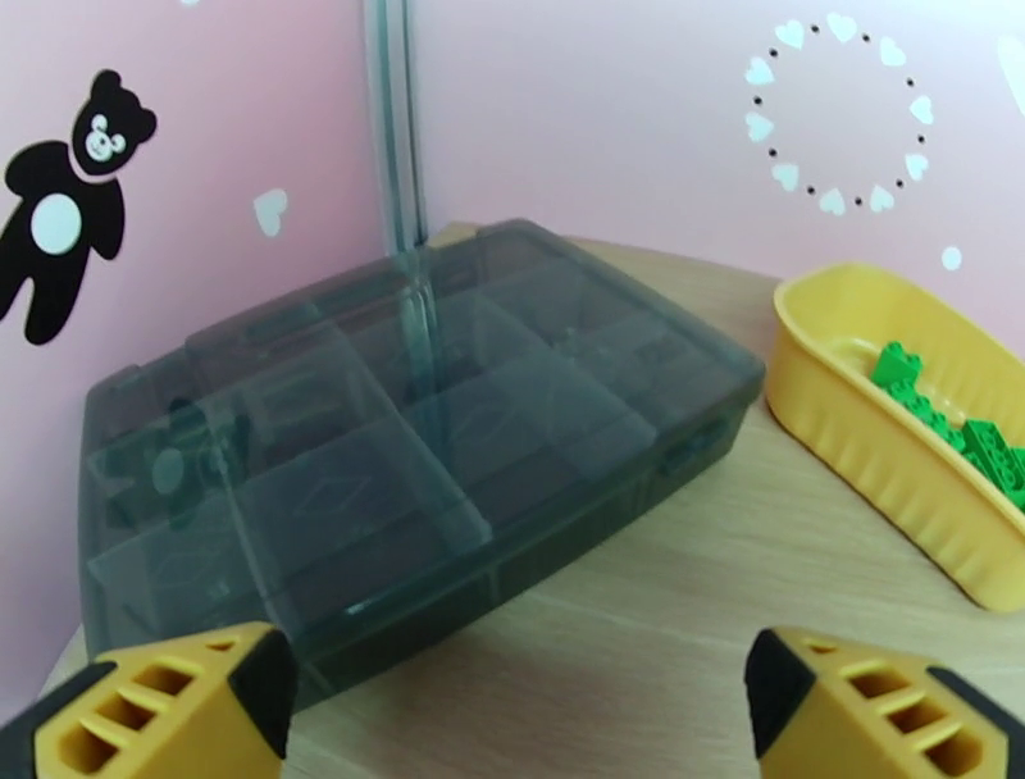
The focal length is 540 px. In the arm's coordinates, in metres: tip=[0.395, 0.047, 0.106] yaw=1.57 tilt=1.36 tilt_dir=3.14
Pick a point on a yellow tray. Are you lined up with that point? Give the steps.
Yellow tray: pixel (871, 463)
Where the gripper would land if it went straight down: (525, 763)
Offset right in the image ≈ 0.170 m
Offset up in the image ≈ 0.108 m
Image right, in the arm's axes = (cos(yaw), sin(yaw)) = (cos(1.57), sin(1.57)) = (0.001, 1.000)
Image up, in the arm's axes = (-sin(yaw), cos(yaw)) = (-1.000, 0.001)
Move = offset right × image right + offset up × image up = 0.170 × (0.001, 1.000) + 0.108 × (-1.000, 0.001) = (-0.108, 0.170) m
Goal = tip + move = (0.395, 0.047) + (-0.108, 0.170) = (0.287, 0.217) m
Distance to move = √((-0.108)² + 0.170²) = 0.201 m
Lined up (within 0.02 m)? 0.201 ≥ 0.02, so no
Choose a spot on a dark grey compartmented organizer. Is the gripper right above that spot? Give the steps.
Dark grey compartmented organizer: pixel (410, 424)
Where the gripper would land if it went straight down: (525, 763)
Offset right in the image ≈ -0.041 m
Offset up in the image ≈ 0.109 m
Image right, in the arm's axes = (cos(yaw), sin(yaw)) = (cos(1.57), sin(1.57)) = (0.001, 1.000)
Image up, in the arm's axes = (-sin(yaw), cos(yaw)) = (-1.000, 0.001)
Move = offset right × image right + offset up × image up = -0.041 × (0.001, 1.000) + 0.109 × (-1.000, 0.001) = (-0.109, -0.041) m
Goal = tip + move = (0.395, 0.047) + (-0.109, -0.041) = (0.286, 0.006) m
Distance to move = √((-0.109)² + (-0.041)²) = 0.116 m
Lined up (within 0.02 m)? 0.116 ≥ 0.02, so no
